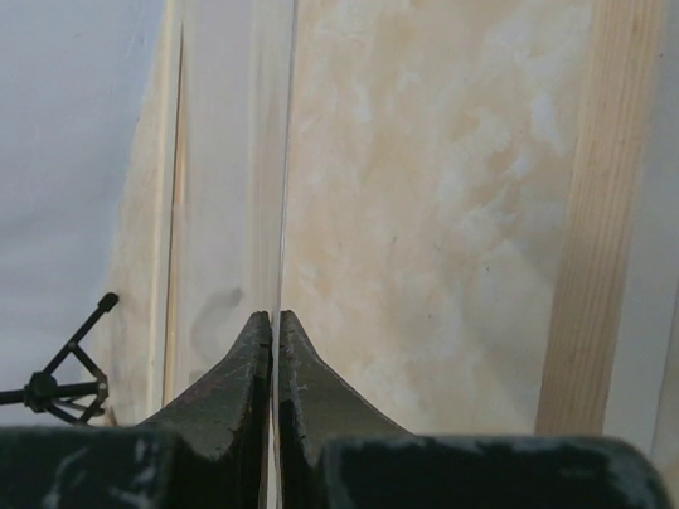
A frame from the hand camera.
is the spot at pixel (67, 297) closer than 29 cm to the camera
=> No
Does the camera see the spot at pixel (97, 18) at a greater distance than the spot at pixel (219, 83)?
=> Yes
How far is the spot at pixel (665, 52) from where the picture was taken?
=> About 12.3 cm
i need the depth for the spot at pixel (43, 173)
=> About 54.8 cm
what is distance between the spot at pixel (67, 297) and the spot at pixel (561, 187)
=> About 69.8 cm
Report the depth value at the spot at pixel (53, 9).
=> About 43.5 cm
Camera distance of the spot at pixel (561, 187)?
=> About 14.5 cm
